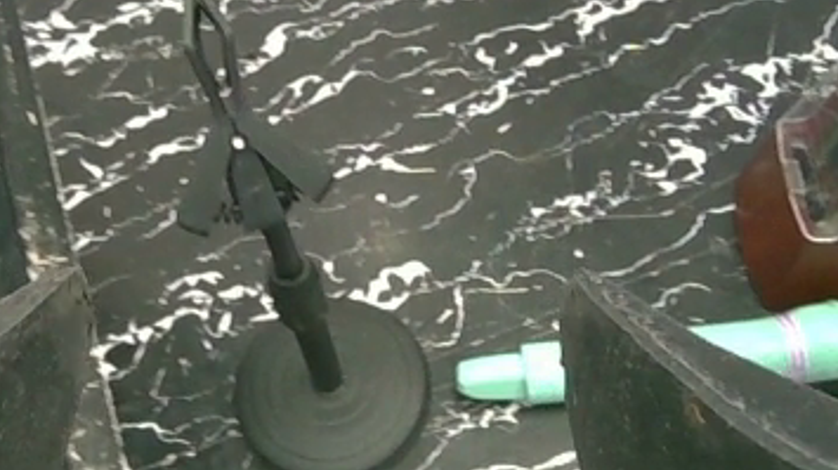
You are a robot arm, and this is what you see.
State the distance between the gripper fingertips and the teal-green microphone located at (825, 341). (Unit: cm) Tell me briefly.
About 40.7 centimeters straight-line.
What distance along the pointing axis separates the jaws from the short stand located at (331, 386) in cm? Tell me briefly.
Roughly 15.5 centimeters ahead of the tips.
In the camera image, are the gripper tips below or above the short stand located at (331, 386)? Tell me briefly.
The gripper tips appear above the short stand located at (331, 386) in the camera image.
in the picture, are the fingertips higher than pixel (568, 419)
Yes.
